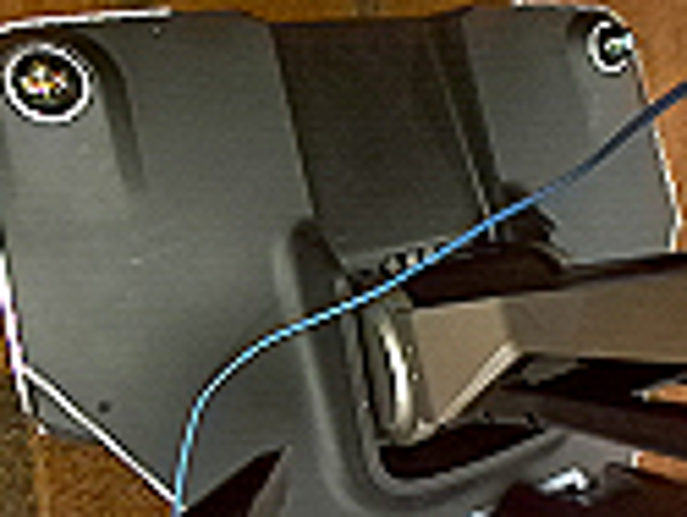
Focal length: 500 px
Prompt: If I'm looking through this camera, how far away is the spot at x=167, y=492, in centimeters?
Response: 35.3 centimeters

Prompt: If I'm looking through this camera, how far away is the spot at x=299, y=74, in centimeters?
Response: 46.5 centimeters

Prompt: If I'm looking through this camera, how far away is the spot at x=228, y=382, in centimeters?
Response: 37.3 centimeters

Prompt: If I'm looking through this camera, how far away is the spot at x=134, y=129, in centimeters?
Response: 38.1 centimeters

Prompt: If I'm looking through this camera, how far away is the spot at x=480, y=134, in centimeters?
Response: 48.4 centimeters

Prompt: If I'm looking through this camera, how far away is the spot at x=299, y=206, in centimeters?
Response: 40.3 centimeters

